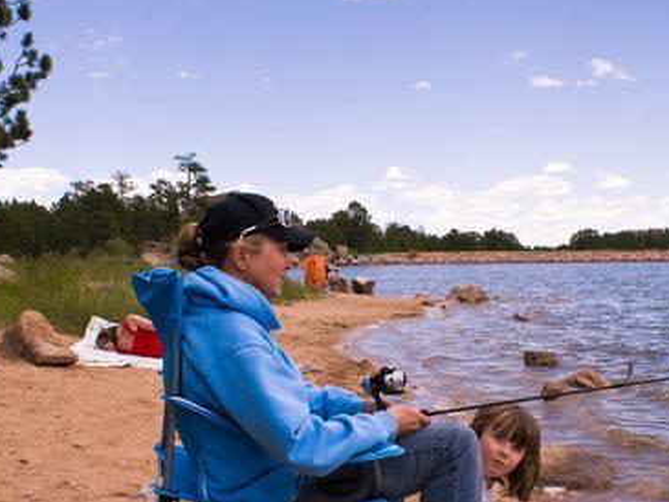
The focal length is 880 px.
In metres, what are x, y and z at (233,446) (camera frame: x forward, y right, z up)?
(2.82, -0.33, -0.63)

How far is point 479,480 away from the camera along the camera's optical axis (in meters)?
3.03

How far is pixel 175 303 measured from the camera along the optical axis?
2755 mm

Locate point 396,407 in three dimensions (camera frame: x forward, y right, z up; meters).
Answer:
(2.98, 0.21, -0.54)

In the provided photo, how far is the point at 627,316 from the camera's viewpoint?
23.9 meters

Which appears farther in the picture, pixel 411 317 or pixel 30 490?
pixel 411 317

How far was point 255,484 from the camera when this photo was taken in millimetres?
2803

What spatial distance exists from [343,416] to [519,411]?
4.14ft

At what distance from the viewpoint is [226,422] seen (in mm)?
2769

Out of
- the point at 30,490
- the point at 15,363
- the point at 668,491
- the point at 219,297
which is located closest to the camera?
the point at 219,297

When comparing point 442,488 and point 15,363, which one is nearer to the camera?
point 442,488

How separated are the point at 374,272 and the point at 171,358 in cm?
7332

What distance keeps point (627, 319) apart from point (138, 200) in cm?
4155

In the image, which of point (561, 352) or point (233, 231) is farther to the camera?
point (561, 352)

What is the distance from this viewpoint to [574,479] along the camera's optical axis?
242 inches

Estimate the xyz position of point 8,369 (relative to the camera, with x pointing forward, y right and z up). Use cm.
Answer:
(834, -309, -112)

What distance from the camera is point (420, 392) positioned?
10186 mm

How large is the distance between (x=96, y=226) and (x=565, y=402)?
1701 inches

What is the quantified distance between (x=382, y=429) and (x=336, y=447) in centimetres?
22

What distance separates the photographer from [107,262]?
19.7 m

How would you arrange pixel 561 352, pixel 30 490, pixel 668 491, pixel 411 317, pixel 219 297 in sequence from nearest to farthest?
pixel 219 297, pixel 30 490, pixel 668 491, pixel 561 352, pixel 411 317

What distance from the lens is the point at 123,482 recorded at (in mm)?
5275

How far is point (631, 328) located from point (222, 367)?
18.6 m
